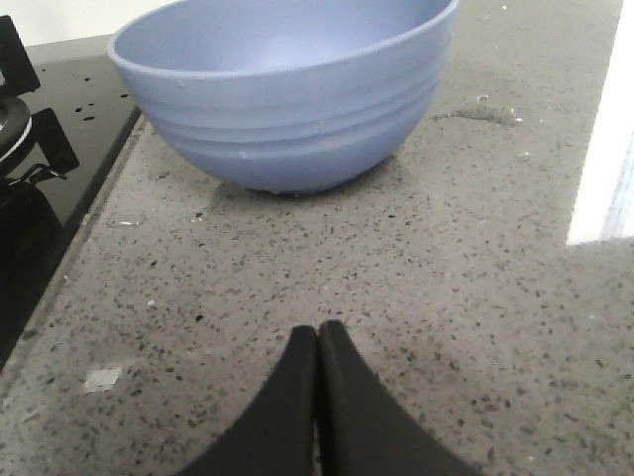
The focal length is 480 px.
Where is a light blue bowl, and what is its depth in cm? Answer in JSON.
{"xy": [288, 89], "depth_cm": 15.7}
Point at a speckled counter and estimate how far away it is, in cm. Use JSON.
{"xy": [475, 298], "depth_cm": 16.9}
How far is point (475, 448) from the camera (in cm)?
12.8
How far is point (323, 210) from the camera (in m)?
0.219
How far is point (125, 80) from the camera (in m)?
0.191
